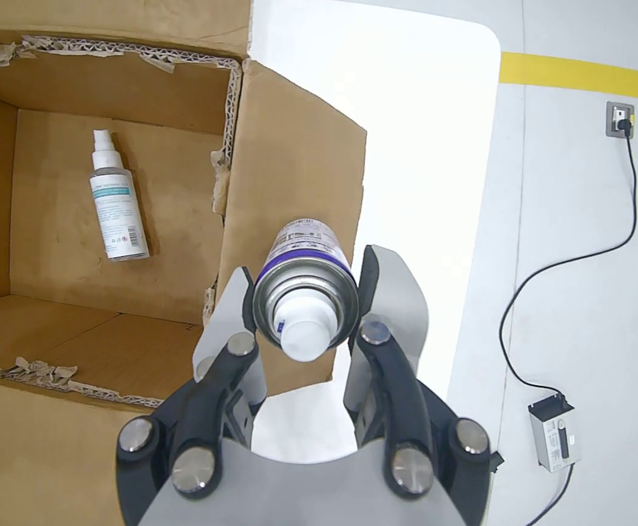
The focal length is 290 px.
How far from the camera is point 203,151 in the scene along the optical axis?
12.71 inches

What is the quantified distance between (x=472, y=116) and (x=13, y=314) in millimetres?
551

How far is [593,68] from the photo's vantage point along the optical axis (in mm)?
863

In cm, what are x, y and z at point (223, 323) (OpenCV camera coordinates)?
(-3.3, 2.1, 9.9)

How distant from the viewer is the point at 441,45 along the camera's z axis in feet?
1.08

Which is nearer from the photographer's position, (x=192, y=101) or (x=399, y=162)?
(x=192, y=101)

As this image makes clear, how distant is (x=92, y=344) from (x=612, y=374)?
1.42 metres

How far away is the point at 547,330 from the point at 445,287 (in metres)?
0.83

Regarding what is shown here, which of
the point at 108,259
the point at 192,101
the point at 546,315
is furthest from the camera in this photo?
the point at 546,315

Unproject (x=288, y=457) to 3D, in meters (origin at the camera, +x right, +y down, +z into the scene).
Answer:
(-0.040, 0.247, 0.378)

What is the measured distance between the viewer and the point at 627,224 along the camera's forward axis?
0.91 m

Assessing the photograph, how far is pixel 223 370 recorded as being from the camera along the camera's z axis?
0.08 m

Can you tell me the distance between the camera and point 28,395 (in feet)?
0.64

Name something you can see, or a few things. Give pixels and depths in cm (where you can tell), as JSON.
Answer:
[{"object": "black cable", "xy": [633, 190]}, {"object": "floor socket", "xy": [620, 118], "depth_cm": 87.8}]

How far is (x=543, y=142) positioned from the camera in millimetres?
871

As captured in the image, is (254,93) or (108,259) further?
(108,259)

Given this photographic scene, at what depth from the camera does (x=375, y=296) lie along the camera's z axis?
100 mm

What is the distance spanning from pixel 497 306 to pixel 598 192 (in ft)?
1.65
